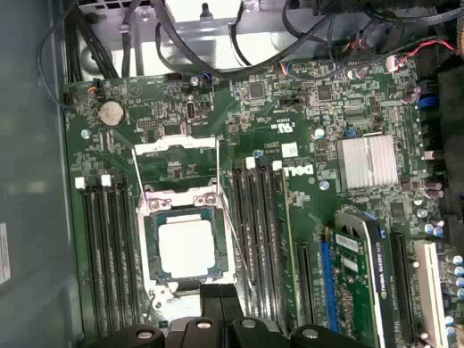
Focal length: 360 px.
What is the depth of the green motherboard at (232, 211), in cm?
30.5
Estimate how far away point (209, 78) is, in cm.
29.2
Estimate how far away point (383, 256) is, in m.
0.230
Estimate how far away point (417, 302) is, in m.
0.296
